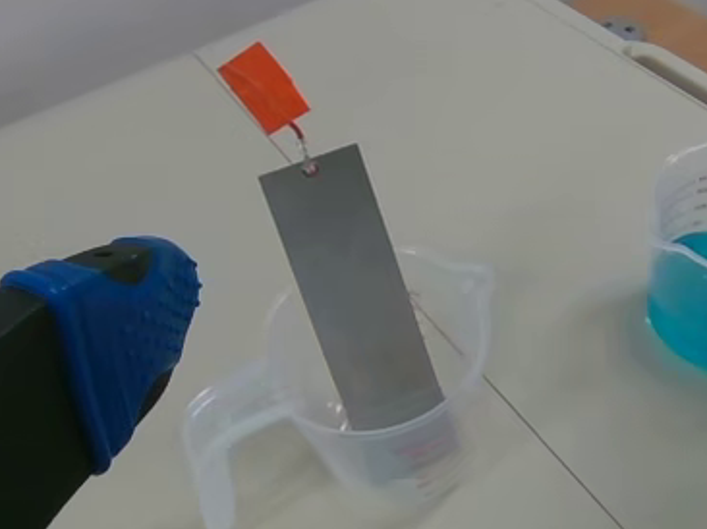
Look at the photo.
| depth to the pale tabletop at (570,138) | 49.9 cm |
| the spot at pixel (163,89)/the flat grey metal plate at (360,292) closer to camera | The flat grey metal plate at (360,292) |
| the spot at pixel (29,103) distance to camera | 72.8 cm |
